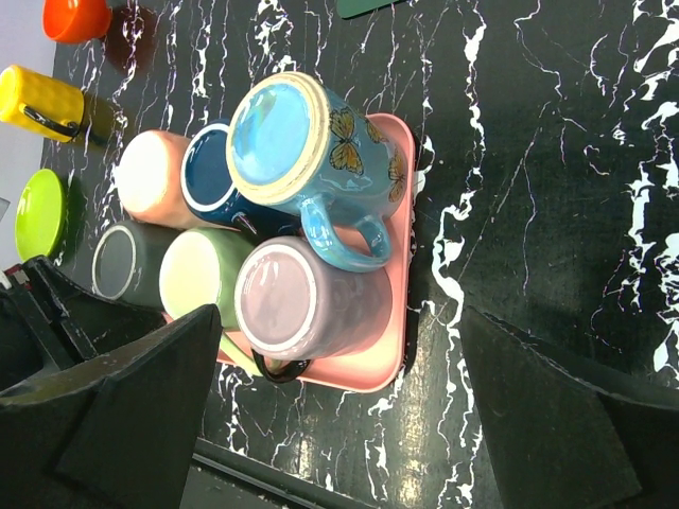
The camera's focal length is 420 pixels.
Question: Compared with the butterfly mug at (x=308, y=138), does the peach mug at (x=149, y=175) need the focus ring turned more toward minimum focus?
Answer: no

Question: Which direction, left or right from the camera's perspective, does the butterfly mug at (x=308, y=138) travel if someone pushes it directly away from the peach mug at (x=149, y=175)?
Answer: right

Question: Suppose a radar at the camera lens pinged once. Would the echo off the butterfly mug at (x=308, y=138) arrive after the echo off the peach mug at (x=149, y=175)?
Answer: no

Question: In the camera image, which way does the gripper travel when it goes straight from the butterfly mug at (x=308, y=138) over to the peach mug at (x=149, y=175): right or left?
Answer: left

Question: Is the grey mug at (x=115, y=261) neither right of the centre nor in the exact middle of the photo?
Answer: yes

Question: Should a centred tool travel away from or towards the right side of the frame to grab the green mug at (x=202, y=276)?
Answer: away from

